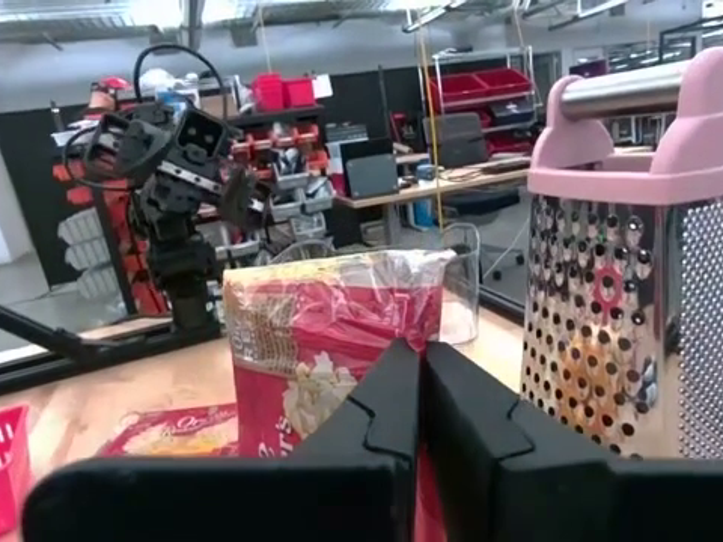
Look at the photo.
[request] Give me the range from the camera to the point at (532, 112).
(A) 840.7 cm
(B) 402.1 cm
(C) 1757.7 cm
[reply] B
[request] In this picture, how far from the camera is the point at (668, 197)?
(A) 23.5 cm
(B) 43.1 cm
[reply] A
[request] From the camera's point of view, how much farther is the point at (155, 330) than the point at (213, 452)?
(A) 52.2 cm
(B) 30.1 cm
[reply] B
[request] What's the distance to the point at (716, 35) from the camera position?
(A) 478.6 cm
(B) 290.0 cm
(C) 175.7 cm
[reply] A
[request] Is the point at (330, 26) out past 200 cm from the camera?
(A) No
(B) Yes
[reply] B
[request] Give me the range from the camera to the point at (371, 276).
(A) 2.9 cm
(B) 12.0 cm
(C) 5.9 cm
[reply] B
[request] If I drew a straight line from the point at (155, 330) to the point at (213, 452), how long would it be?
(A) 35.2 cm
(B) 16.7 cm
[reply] A
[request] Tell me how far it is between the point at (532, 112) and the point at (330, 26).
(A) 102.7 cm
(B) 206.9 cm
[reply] B
